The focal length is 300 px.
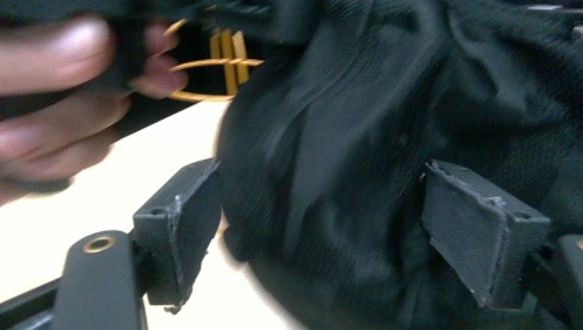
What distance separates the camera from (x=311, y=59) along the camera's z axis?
4.64 inches

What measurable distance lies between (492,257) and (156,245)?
0.242 ft

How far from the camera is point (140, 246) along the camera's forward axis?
64mm

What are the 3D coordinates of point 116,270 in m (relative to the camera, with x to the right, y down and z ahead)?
(-0.032, 0.019, 0.054)

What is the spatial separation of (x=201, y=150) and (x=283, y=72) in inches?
18.48

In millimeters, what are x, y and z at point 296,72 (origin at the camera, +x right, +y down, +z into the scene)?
(2, -38, 121)

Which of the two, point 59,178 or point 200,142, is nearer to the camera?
point 59,178

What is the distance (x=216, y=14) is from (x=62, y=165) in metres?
0.09

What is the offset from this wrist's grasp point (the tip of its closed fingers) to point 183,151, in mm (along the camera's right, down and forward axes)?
(-210, -30, 447)

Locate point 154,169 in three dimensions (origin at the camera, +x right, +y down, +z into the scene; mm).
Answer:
(-233, 9, 509)

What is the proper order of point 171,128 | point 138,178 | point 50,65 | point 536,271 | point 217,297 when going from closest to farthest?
point 536,271 < point 50,65 < point 217,297 < point 138,178 < point 171,128

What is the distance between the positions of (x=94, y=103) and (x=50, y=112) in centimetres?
1.5

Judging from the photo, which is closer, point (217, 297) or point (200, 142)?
point (217, 297)

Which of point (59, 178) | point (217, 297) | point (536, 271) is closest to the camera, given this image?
point (536, 271)

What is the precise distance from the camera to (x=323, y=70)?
117 mm

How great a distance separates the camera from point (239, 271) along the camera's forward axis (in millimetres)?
333

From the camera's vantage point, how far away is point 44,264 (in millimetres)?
343

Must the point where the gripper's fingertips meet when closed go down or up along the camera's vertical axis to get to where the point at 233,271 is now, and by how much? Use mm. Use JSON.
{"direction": "down", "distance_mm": 113}

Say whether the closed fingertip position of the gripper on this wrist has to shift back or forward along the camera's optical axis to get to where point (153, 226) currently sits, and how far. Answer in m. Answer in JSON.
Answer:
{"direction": "back", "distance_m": 0.049}

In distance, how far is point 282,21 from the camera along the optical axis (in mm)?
106

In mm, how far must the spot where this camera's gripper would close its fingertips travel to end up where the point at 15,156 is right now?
114

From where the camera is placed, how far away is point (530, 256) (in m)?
0.06

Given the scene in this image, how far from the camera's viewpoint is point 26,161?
11.8 cm

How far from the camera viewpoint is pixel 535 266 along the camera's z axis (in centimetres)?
6.2

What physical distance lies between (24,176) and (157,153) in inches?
17.90

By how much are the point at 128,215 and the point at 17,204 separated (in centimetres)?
17.4

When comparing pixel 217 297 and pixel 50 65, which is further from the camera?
pixel 217 297
